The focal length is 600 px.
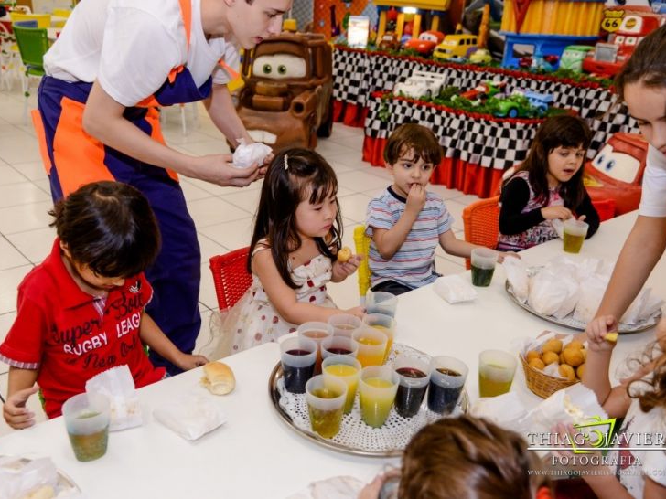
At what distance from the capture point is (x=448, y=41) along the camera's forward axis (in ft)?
21.4

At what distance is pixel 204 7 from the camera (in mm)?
1742

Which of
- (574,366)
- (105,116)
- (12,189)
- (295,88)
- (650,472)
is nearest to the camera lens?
(650,472)

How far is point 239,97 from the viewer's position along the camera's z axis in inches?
240

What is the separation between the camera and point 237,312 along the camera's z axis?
2003 millimetres

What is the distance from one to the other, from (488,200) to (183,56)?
57.5 inches

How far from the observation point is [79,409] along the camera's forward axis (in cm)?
113

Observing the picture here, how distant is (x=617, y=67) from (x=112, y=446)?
5.28m

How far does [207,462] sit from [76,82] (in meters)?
1.28

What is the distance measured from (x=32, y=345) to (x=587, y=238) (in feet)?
6.60

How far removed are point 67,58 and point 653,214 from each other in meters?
1.75

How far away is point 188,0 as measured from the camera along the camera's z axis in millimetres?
1701

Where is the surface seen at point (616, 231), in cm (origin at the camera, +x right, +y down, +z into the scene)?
(117, -7, 248)

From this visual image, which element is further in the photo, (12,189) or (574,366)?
(12,189)

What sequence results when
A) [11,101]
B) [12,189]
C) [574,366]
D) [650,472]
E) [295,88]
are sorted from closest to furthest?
[650,472] < [574,366] < [12,189] < [295,88] < [11,101]

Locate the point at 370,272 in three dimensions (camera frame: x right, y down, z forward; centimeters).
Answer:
(15, 9, 240)

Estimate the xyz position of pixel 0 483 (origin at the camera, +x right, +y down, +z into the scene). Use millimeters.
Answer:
(-557, 393, 993)

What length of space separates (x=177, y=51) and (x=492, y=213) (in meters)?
1.55

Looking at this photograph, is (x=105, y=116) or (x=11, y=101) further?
(x=11, y=101)

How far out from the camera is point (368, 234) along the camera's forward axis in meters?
2.41

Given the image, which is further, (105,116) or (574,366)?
(105,116)

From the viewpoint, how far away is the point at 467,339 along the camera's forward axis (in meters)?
1.62

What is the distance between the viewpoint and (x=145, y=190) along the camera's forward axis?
202 centimetres
